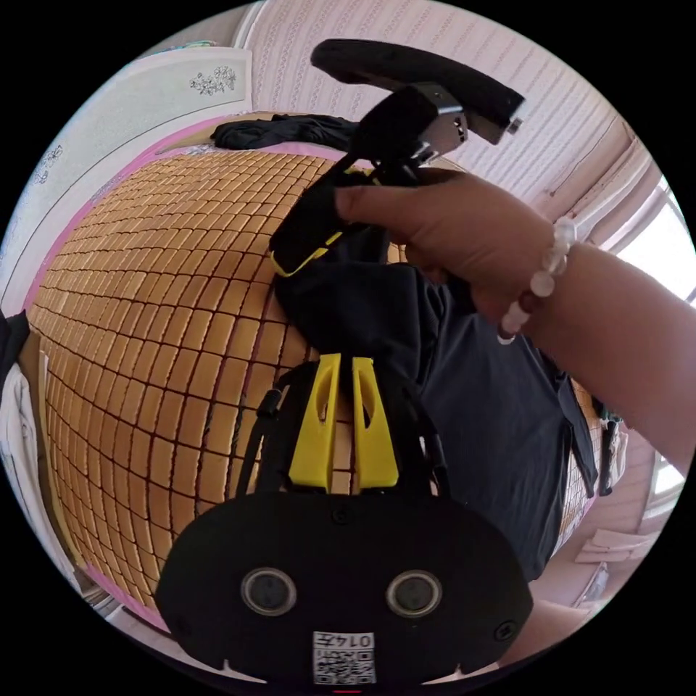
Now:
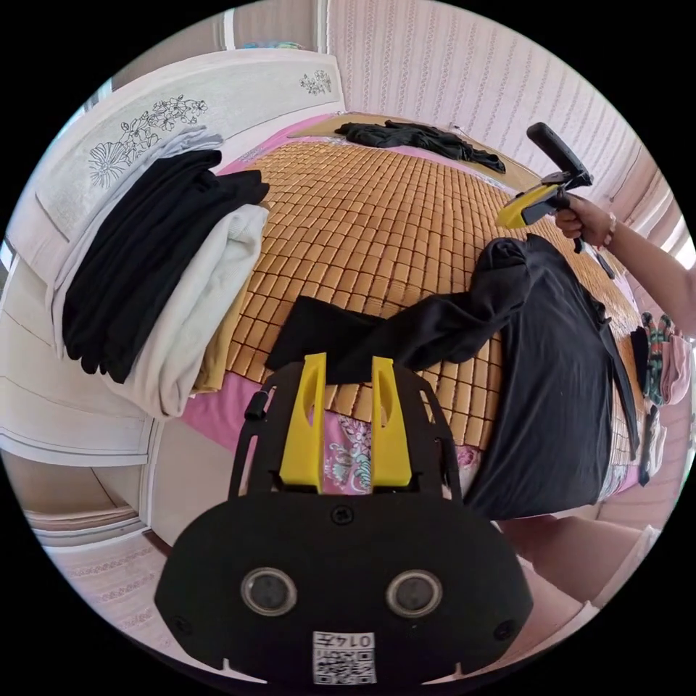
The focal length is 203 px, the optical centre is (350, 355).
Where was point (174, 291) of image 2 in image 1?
out of view
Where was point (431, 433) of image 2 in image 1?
on the gripper
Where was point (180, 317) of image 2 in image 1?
out of view
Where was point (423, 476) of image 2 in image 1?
on the gripper
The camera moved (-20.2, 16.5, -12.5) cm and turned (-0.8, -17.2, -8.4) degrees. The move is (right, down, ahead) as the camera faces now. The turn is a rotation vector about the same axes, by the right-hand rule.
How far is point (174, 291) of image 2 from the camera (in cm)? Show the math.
In image 1: out of view, so can't triangulate
Estimated depth: about 16.3 cm
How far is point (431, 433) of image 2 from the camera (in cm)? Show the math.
In image 1: it moves with the camera, so can't triangulate
Estimated depth: about 7.5 cm
